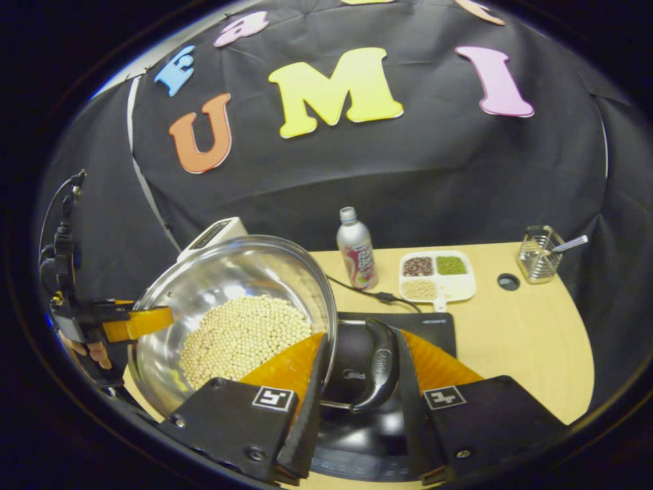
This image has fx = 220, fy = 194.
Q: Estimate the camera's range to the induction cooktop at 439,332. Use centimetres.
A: The camera is 26.4 centimetres from the induction cooktop at 439,332.
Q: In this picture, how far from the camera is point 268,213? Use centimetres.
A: Maybe 74.6 centimetres.
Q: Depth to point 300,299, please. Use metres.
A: It's about 0.220 metres away.
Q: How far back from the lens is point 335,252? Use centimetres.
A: It's roughly 62.8 centimetres from the lens.
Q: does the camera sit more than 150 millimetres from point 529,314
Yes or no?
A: yes
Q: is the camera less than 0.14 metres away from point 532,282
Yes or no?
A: no
